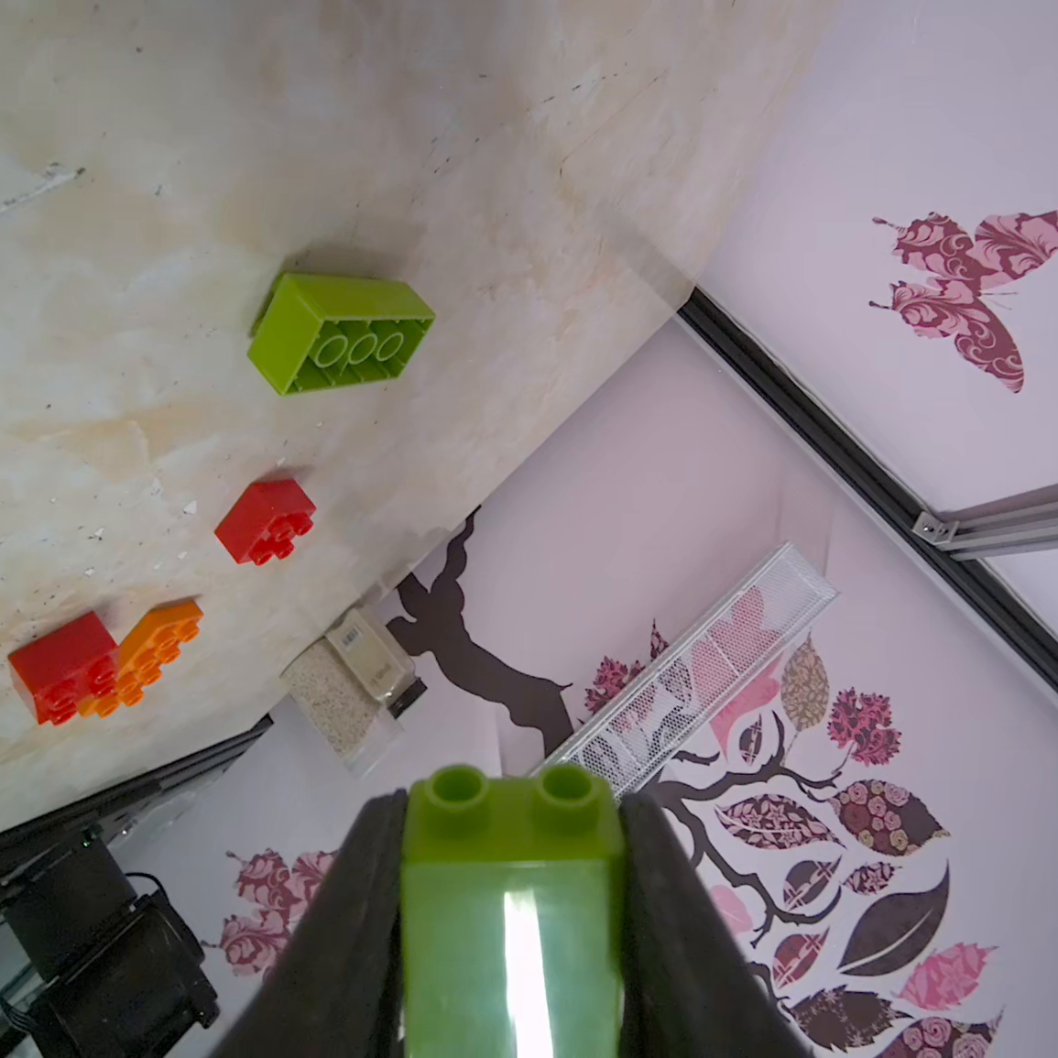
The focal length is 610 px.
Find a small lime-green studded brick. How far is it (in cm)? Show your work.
Location: (339, 334)
Edges: (338, 385), (346, 277)
Size in pixels = √((346 - 338)² + (385 - 277)²) = 108 px
Physical size ≈ 3.6 cm
Distance from the camera = focal length · physical size / size in pixels = 610 · 3.6 / 108 = 20.3 cm
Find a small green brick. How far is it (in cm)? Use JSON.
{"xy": [509, 845], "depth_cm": 8.2}
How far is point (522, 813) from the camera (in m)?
0.087
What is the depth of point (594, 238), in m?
0.371
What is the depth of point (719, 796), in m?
0.734
